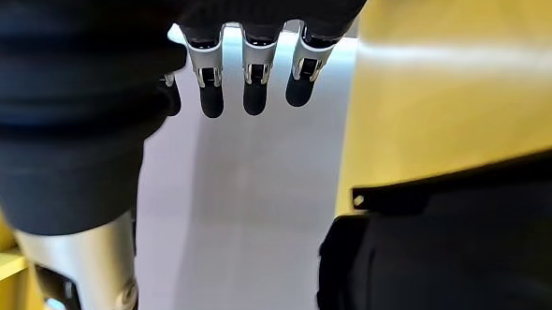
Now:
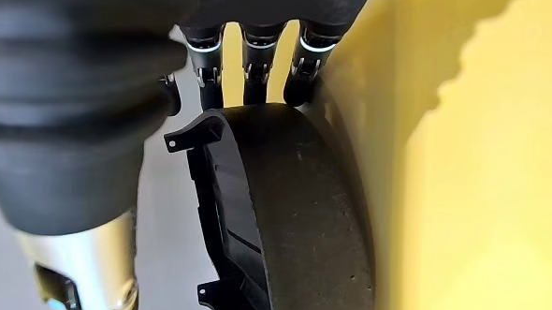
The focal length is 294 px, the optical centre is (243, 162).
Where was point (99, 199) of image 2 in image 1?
on the gripper
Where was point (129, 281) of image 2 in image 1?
on the gripper
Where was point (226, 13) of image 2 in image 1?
on the gripper
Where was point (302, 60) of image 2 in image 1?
on the gripper
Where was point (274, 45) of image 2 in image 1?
on the gripper
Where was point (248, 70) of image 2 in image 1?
on the gripper
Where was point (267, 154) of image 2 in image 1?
out of view
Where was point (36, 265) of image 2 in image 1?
on the gripper
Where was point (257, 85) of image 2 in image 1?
on the gripper
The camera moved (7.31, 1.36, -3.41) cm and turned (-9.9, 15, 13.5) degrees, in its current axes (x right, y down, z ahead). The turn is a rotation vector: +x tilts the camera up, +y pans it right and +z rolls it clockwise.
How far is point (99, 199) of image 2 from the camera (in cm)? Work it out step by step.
In image 1: it moves with the camera, so can't triangulate
Estimated depth ≈ 6.1 cm
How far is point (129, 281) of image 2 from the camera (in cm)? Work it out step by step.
In image 1: it moves with the camera, so can't triangulate
Estimated depth ≈ 8.1 cm
